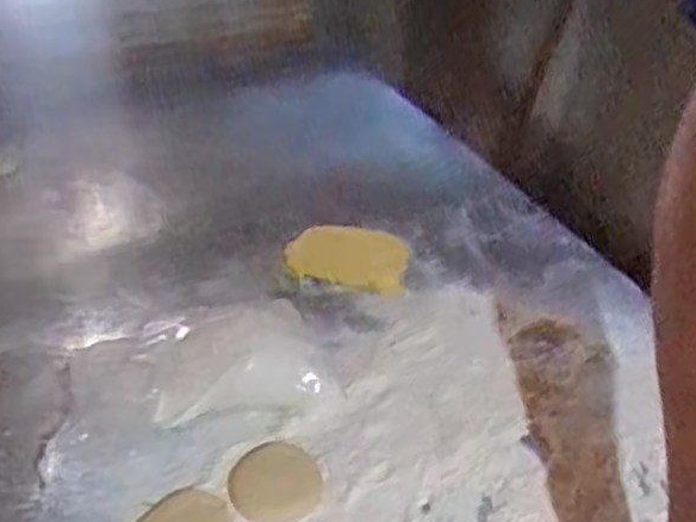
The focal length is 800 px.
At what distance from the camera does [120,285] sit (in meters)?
0.743

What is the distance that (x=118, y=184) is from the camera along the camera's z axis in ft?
2.858

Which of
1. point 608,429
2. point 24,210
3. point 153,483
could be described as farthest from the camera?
point 24,210

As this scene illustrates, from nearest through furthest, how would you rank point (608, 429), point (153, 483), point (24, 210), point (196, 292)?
point (153, 483) → point (608, 429) → point (196, 292) → point (24, 210)

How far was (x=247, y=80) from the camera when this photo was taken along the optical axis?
96.1 cm

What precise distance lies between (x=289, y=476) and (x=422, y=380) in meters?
0.139

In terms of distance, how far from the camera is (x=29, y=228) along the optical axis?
862mm

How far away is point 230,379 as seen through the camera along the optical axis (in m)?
0.611

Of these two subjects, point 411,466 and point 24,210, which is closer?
point 411,466

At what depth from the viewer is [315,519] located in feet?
1.820

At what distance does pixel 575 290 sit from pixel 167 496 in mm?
432

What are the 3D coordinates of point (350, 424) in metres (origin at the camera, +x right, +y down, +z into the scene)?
(0.002, 0.125, 0.614)

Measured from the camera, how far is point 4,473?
57.9cm

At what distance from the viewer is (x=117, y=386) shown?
579 mm

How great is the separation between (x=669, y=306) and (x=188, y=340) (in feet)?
1.085

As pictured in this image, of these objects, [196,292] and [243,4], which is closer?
[196,292]

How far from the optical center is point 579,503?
58.2 centimetres

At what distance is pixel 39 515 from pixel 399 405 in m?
0.270

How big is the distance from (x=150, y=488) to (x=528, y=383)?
0.319m

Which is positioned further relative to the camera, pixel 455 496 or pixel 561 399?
pixel 561 399

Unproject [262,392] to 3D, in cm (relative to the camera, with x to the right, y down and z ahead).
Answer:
(-6.6, 10.2, 62.5)

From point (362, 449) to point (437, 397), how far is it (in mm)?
80

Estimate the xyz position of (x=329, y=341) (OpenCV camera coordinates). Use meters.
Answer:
(-0.015, 0.067, 0.674)
